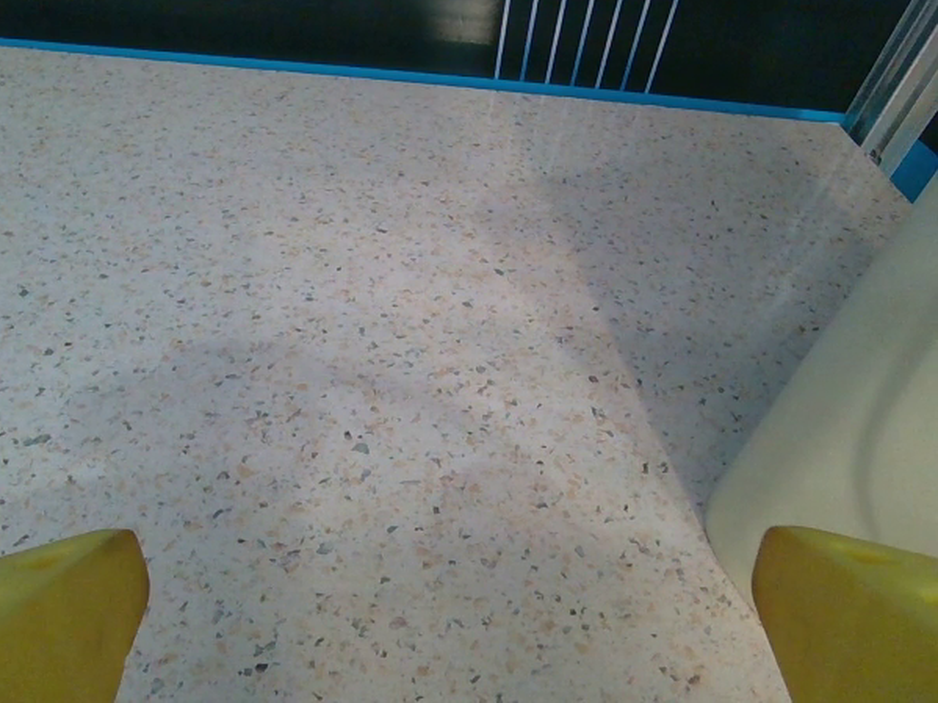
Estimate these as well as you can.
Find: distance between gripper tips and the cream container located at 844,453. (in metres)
Around 0.098 metres.
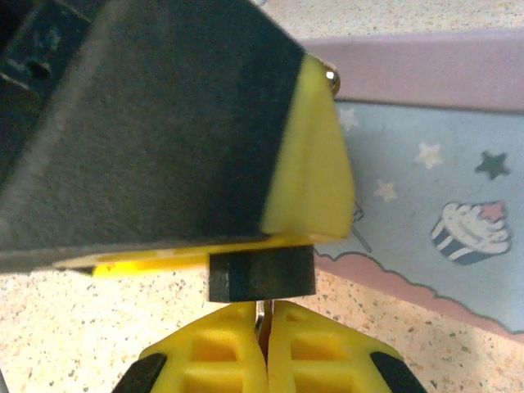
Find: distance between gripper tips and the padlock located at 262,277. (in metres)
Around 0.024 metres.
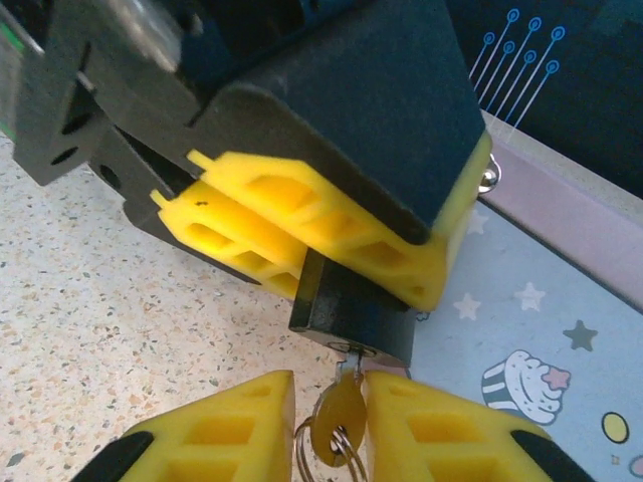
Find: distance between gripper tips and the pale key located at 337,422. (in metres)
Around 0.008 metres.
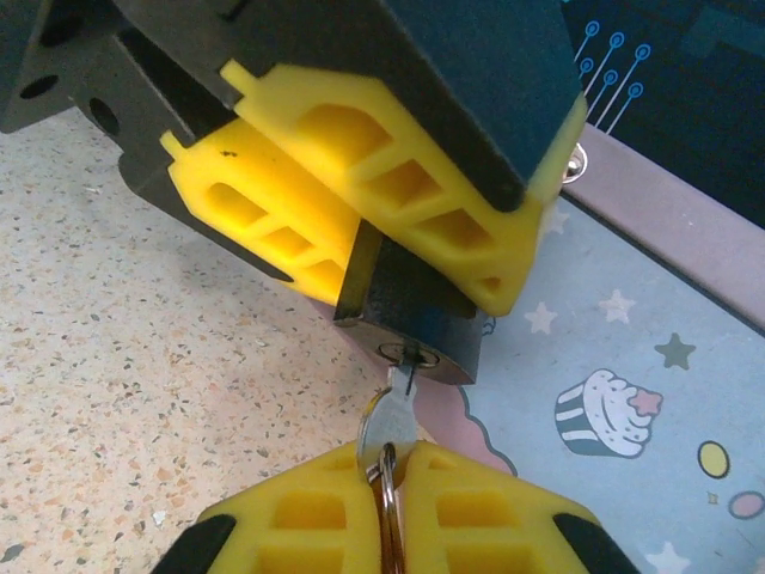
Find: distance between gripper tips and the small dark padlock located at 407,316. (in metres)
Around 0.034 metres.
